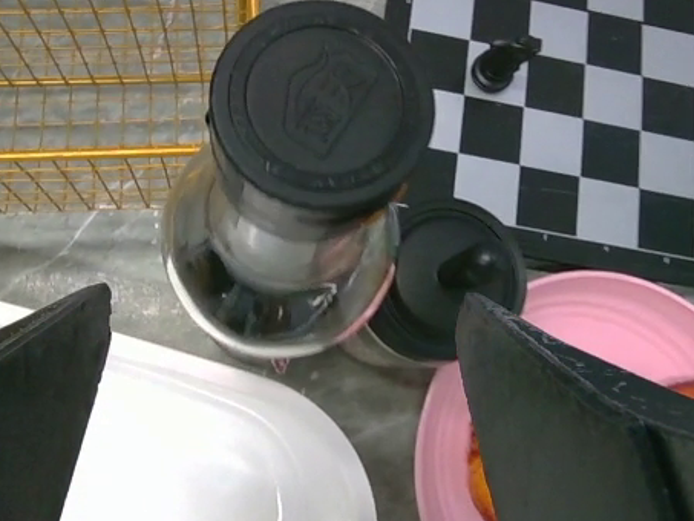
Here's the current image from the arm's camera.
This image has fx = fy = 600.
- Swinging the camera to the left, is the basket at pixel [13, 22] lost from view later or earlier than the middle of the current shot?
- later
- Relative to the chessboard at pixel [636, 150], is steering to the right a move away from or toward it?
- toward
